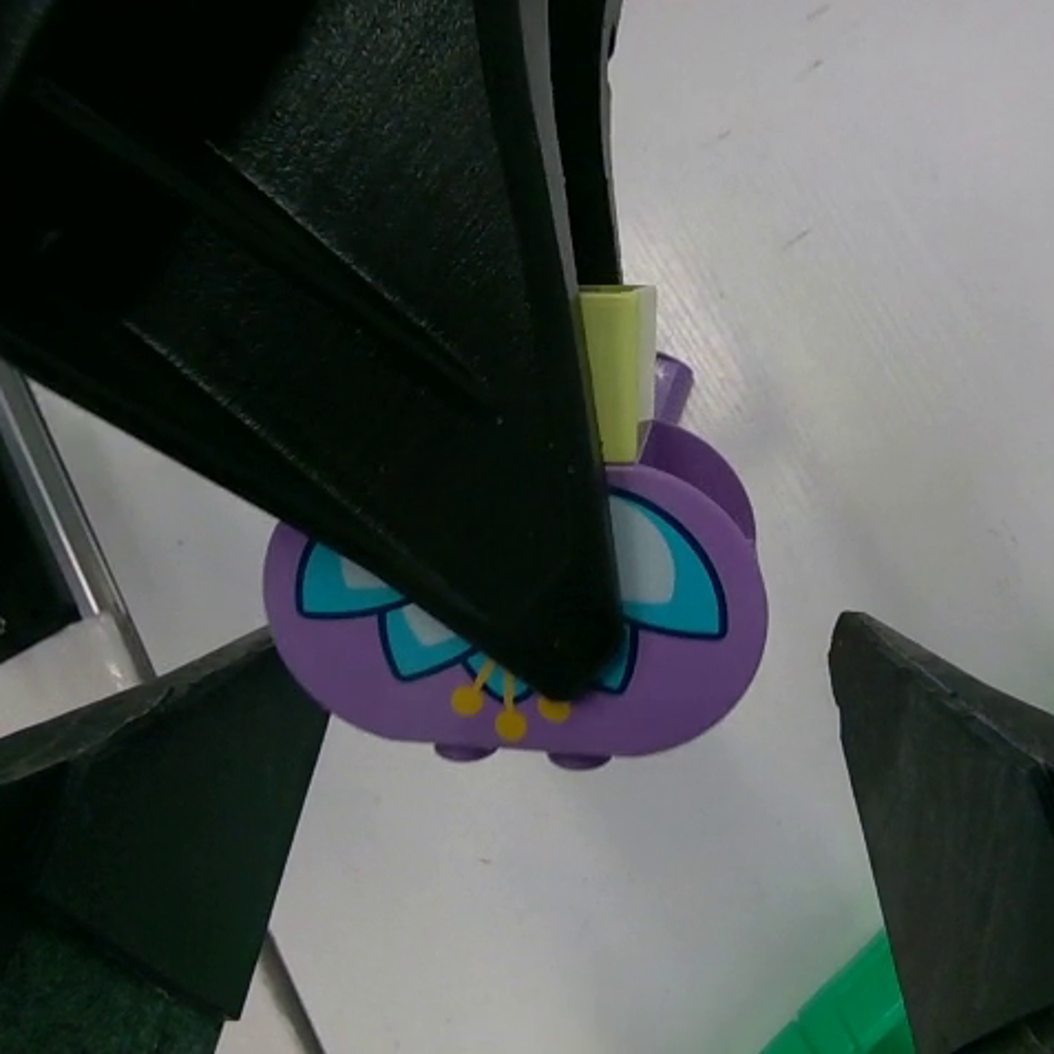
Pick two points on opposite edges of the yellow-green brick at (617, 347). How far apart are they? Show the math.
Real size: about 2.0 cm
Endpoints: (617, 286), (617, 462)
Size in pixels = 462 - 286 = 176 px
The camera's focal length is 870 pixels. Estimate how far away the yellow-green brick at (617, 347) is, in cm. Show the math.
Depth = focal length * real size / size in pixels = 870 * 2.0 / 176 = 9.9 cm
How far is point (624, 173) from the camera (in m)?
0.424
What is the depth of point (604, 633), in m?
0.099
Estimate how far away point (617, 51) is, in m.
0.431
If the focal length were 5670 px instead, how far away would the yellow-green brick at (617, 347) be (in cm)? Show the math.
Depth = focal length * real size / size in pixels = 5670 * 2.0 / 176 = 64.4 cm
